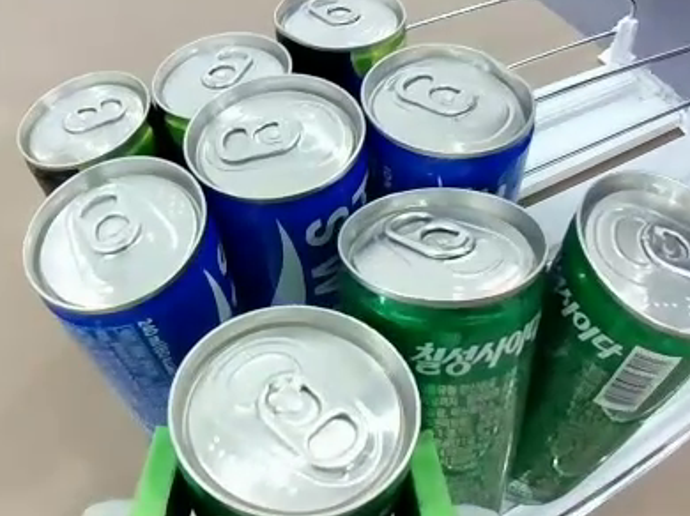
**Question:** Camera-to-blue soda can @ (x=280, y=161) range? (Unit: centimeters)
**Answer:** ~17.2 centimeters

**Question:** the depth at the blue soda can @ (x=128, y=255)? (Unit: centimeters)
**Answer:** ~15.9 centimeters

